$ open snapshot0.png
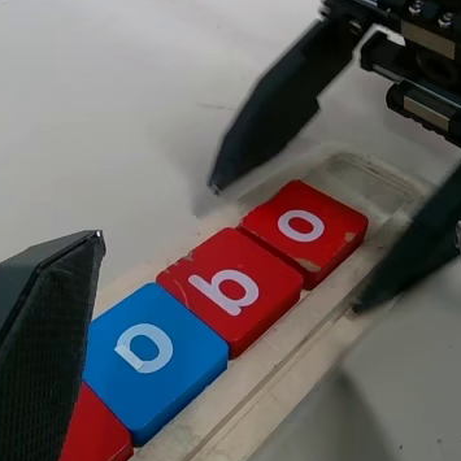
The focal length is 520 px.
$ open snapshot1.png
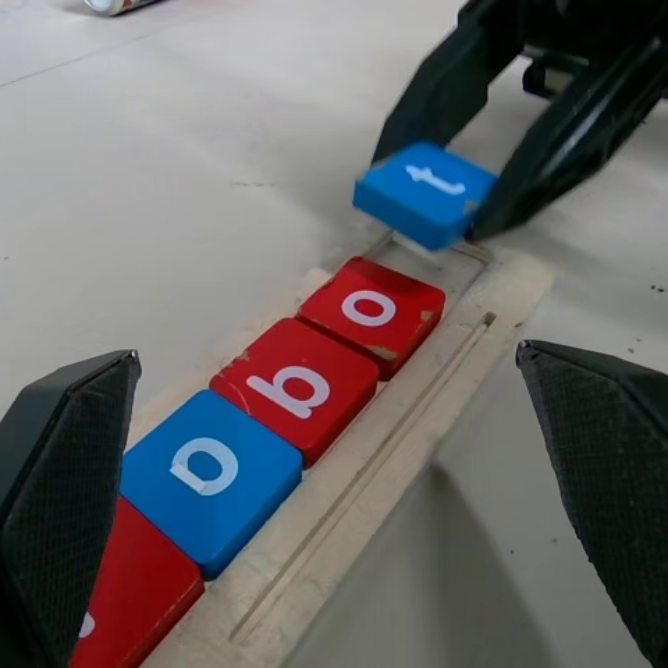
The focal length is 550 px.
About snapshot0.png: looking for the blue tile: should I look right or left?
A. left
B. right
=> A. left
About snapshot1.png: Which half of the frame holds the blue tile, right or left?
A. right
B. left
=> B. left
